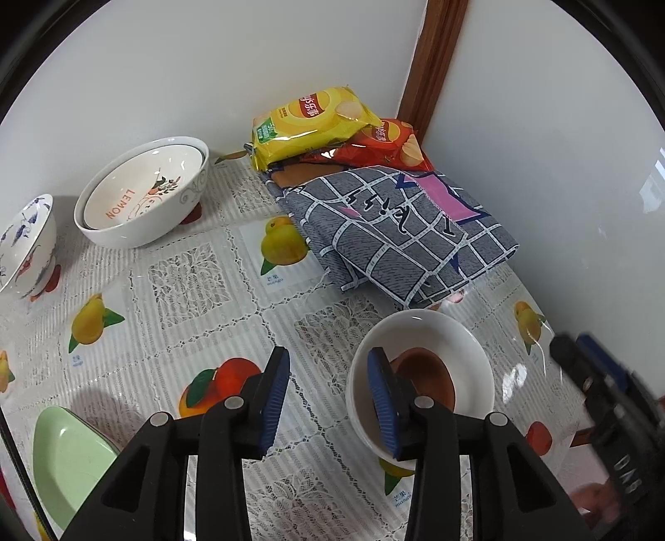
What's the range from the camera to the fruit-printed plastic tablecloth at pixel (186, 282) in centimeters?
Approximately 23.6 cm.

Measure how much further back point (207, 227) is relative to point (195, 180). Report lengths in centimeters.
Approximately 4.9 cm.

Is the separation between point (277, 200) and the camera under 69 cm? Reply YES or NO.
YES.

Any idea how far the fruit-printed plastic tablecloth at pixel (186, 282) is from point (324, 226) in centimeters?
Approximately 15.3 cm.

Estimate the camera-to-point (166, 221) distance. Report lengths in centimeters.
Approximately 22.6 cm.

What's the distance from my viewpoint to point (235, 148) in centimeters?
Approximately 37.4 cm.

